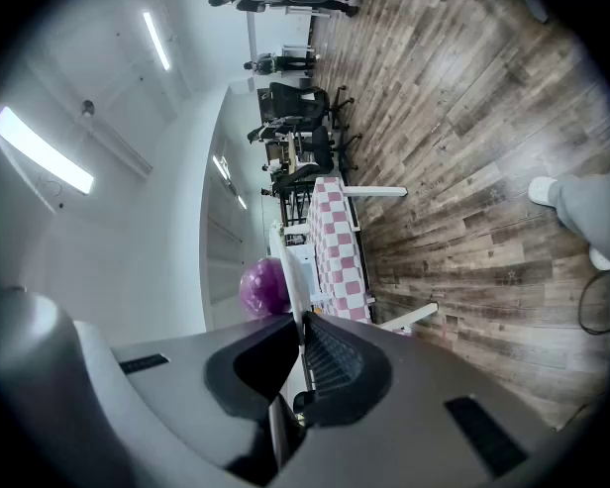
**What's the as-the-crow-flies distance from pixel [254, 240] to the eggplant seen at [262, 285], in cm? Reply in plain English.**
The Euclidean distance from pixel [254, 240] to the eggplant seen at [262, 285] measures 540.7 cm.

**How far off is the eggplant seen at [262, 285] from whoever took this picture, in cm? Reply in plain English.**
The eggplant seen at [262, 285] sits 10.6 cm from the camera.

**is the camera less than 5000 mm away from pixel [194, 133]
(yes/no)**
yes

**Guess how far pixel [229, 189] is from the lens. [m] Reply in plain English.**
The estimated depth of pixel [229, 189] from the camera is 4.838 m.

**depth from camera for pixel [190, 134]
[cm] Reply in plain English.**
The distance from the camera to pixel [190, 134] is 207.3 cm.

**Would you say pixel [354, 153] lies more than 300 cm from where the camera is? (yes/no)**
no

